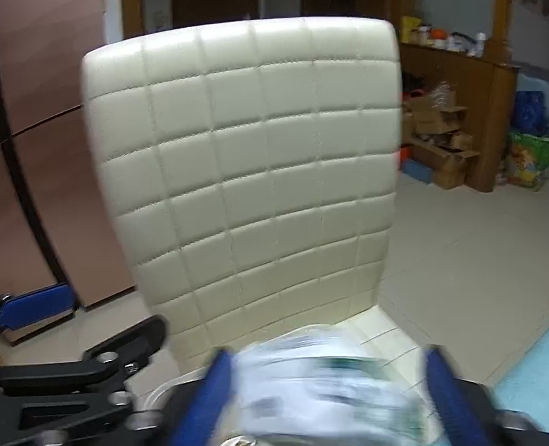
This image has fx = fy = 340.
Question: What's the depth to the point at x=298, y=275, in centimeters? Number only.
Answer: 49.7

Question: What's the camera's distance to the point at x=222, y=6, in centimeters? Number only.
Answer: 324.7

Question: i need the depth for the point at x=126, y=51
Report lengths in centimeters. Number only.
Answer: 29.9

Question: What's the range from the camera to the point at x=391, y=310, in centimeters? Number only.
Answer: 117.9

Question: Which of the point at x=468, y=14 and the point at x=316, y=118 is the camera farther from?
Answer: point at x=468, y=14

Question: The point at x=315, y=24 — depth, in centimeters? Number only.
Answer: 36.6

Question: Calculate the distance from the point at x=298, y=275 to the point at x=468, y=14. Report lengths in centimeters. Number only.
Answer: 235.0

